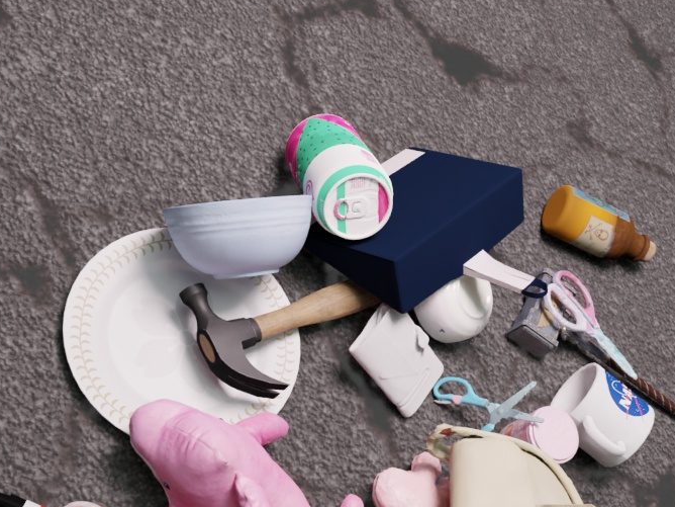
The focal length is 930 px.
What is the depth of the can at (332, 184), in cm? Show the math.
Opposite edges: (309, 117), (370, 237)
Actual span ≈ 14.8 cm
Apparent span = √((370 − 309)² + (237 − 117)²) = 135 px
Distance from the camera = focal length × actual span / apparent span = 930 × 14.8 / 135 = 102.0 cm
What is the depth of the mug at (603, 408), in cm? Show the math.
Opposite edges: (563, 383), (641, 446)
Actual span ≈ 11.9 cm
Apparent span = √((641 − 563)² + (446 − 383)²) = 100 px
Distance from the camera = focal length × actual span / apparent span = 930 × 11.9 / 100 = 110.7 cm
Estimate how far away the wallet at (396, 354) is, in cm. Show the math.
Opposite edges: (368, 319), (430, 392)
Actual span ≈ 10.5 cm
Apparent span = √((430 − 368)² + (392 − 319)²) = 96 px
Distance from the camera = focal length × actual span / apparent span = 930 × 10.5 / 96 = 101.7 cm
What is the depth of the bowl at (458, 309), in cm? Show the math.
Opposite edges: (425, 331), (491, 286)
Actual span ≈ 9.4 cm
Apparent span = √((491 − 425)² + (331 − 286)²) = 80 px
Distance from the camera = focal length × actual span / apparent span = 930 × 9.4 / 80 = 109.3 cm
